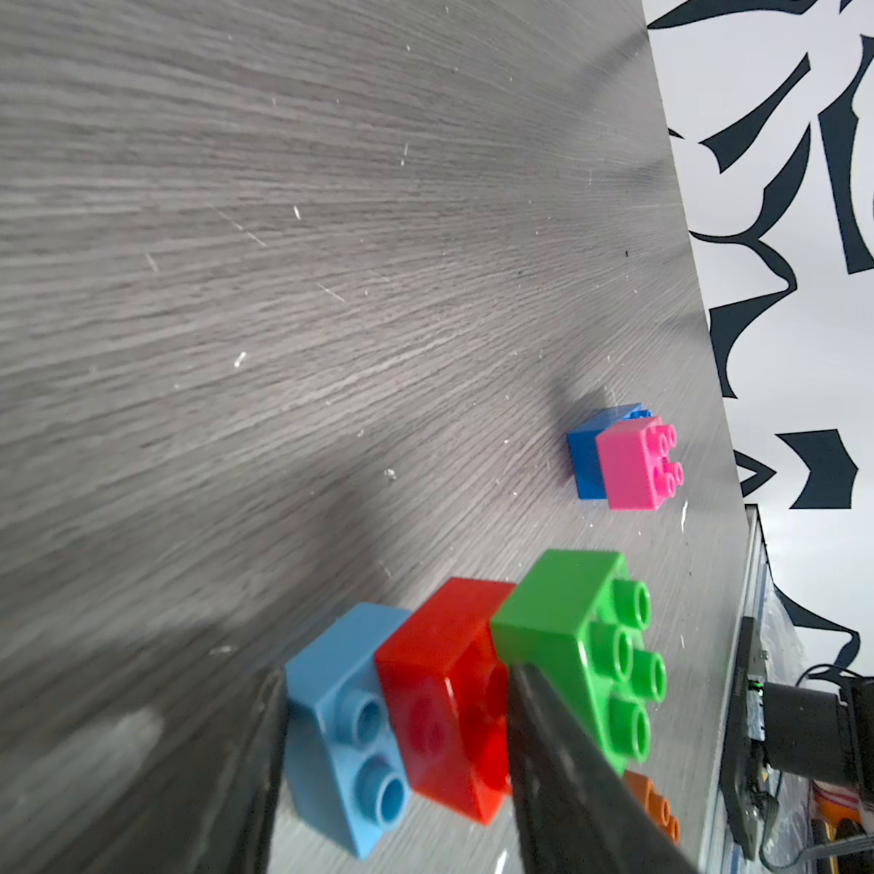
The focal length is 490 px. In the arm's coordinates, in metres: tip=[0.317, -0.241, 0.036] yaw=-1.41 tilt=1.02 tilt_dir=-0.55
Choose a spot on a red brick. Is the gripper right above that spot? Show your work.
Red brick: at (439, 705)
Where the gripper would land: (384, 698)
Offset right in the image ≈ -0.004 m
Offset up in the image ≈ 0.003 m
Image right, in the arm's axes = (cos(yaw), sin(yaw)) = (cos(-1.41), sin(-1.41)) = (0.160, -0.987)
Image up, in the arm's axes = (-sin(yaw), cos(yaw)) = (0.987, 0.160)
Move = offset right × image right + offset up × image up = -0.004 × (0.160, -0.987) + 0.003 × (0.987, 0.160) = (0.002, 0.004) m
Target = tip + move = (0.317, -0.241) + (0.002, 0.004) = (0.319, -0.237) m
Length of the move = √(0.002² + 0.004²) = 0.004 m
Lined up (within 0.02 m)? 0.004 < 0.02, so yes
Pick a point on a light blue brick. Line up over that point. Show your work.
Light blue brick: at (341, 725)
Where the gripper would land: (384, 698)
Offset right in the image ≈ -0.015 m
Offset up in the image ≈ -0.001 m
Image right, in the arm's axes = (cos(yaw), sin(yaw)) = (cos(-1.41), sin(-1.41)) = (0.160, -0.987)
Image up, in the arm's axes = (-sin(yaw), cos(yaw)) = (0.987, 0.160)
Move = offset right × image right + offset up × image up = -0.015 × (0.160, -0.987) + (-0.001) × (0.987, 0.160) = (-0.003, 0.015) m
Target = tip + move = (0.317, -0.241) + (-0.003, 0.015) = (0.314, -0.226) m
Length of the move = √((-0.003)² + 0.015²) = 0.015 m
Lined up already (within 0.02 m)? 0.015 < 0.02, so yes
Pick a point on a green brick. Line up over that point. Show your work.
Green brick: at (575, 644)
Where the gripper would land: (384, 698)
Offset right in the image ≈ 0.011 m
Offset up in the image ≈ 0.011 m
Image right, in the arm's axes = (cos(yaw), sin(yaw)) = (cos(-1.41), sin(-1.41)) = (0.160, -0.987)
Image up, in the arm's axes = (-sin(yaw), cos(yaw)) = (0.987, 0.160)
Move = offset right × image right + offset up × image up = 0.011 × (0.160, -0.987) + 0.011 × (0.987, 0.160) = (0.013, -0.009) m
Target = tip + move = (0.317, -0.241) + (0.013, -0.009) = (0.330, -0.250) m
Length of the move = √(0.013² + (-0.009)²) = 0.016 m
Lined up already (within 0.02 m)? 0.016 < 0.02, so yes
